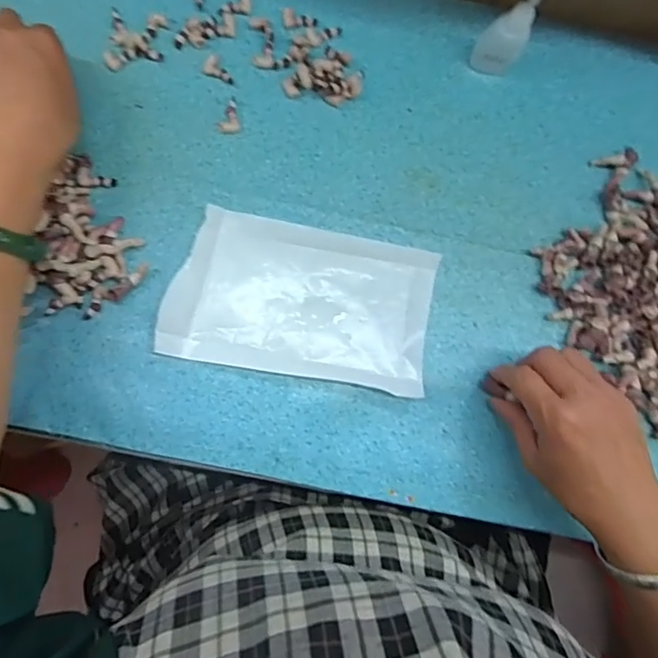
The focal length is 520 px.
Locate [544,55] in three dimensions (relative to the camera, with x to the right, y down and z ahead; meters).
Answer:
(0.186, -0.237, 0.452)

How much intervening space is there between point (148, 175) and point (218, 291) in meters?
0.11

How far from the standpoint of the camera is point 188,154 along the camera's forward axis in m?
0.40

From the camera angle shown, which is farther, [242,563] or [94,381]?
[94,381]

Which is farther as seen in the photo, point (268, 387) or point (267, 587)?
point (268, 387)

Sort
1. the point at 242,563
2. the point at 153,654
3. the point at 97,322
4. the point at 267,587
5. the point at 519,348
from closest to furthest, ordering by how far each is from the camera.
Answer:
1. the point at 153,654
2. the point at 267,587
3. the point at 242,563
4. the point at 97,322
5. the point at 519,348

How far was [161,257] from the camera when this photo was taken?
0.40 meters

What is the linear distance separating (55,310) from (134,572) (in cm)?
25.4

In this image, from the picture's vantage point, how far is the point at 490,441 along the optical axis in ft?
1.37

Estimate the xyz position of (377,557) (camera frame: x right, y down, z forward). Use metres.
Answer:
(0.032, 0.155, 0.366)

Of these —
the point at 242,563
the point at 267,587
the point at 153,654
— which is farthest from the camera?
the point at 242,563

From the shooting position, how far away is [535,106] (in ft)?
1.45

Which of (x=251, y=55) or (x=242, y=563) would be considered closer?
(x=242, y=563)

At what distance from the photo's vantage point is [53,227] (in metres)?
0.36

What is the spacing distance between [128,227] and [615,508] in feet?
1.27

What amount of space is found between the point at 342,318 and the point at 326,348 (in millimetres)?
27

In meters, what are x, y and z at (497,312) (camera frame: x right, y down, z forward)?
(0.134, -0.014, 0.425)

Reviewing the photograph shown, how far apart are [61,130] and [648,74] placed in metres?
0.48

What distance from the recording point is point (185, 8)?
0.41m

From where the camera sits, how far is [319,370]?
0.40 m

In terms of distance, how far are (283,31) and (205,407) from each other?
310 millimetres

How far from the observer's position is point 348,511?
16.08 inches

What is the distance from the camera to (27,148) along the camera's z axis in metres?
0.30
